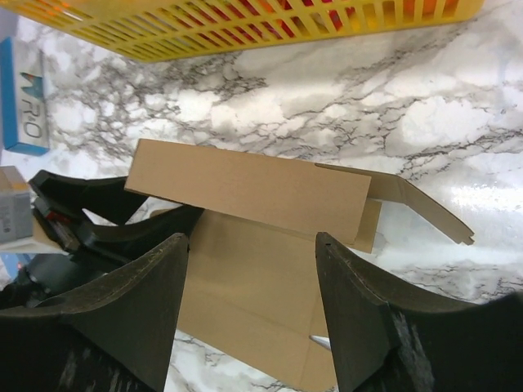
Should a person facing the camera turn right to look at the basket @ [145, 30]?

yes

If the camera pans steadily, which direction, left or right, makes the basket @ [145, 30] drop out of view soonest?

right

